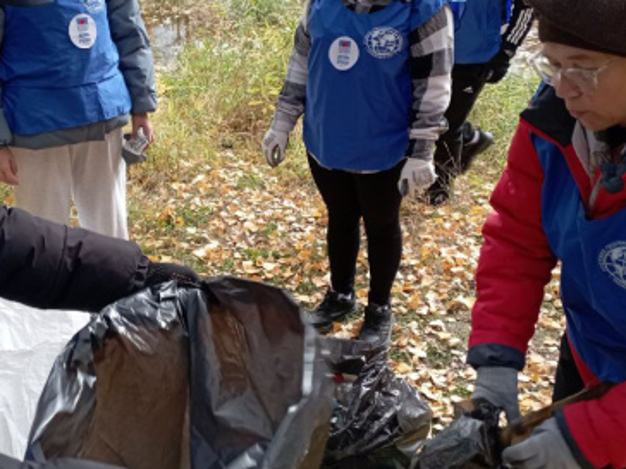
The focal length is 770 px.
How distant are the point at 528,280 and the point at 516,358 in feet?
0.68

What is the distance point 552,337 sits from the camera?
12.6 feet

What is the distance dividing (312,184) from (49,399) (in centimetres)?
392

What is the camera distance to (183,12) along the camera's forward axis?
990 centimetres

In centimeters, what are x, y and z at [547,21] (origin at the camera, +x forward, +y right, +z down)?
(162, 47, -44)

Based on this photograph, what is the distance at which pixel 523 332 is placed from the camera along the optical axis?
2.13 m

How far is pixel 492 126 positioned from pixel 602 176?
15.1 ft

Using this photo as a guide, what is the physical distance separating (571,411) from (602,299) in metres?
0.26

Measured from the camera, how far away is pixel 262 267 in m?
4.49

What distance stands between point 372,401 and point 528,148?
3.03ft

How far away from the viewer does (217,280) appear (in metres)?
1.76

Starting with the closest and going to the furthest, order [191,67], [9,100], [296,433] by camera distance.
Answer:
[296,433]
[9,100]
[191,67]

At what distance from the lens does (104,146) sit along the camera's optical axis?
336 centimetres

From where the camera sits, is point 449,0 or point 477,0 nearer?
point 449,0

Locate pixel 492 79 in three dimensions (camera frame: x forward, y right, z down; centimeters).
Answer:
(514, 116, -101)

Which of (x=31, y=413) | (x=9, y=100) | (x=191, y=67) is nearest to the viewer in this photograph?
(x=31, y=413)

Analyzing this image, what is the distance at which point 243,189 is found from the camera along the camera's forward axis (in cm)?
532

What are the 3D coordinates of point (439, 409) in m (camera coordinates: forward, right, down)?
(3.38, 0.53, 0.74)

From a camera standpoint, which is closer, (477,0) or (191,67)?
(477,0)

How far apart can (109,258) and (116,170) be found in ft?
5.80

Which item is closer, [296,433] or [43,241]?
[296,433]

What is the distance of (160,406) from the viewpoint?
1796 millimetres

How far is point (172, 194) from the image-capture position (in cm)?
524
